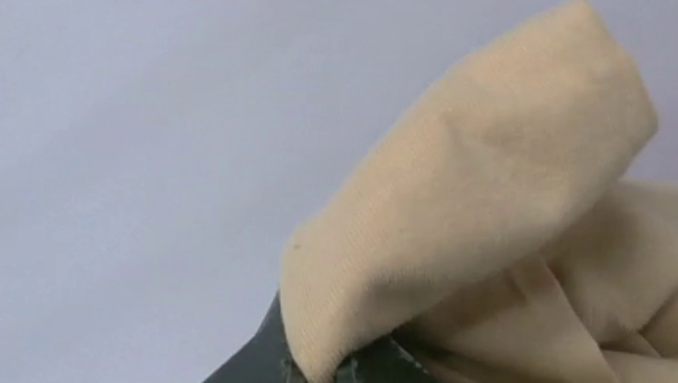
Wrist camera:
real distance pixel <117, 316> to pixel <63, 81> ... 276 millimetres
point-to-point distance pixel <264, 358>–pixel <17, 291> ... 705 millimetres
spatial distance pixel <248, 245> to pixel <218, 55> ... 200 millimetres
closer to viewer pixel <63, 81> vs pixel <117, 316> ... pixel <63, 81>
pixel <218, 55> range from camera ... 555 millimetres
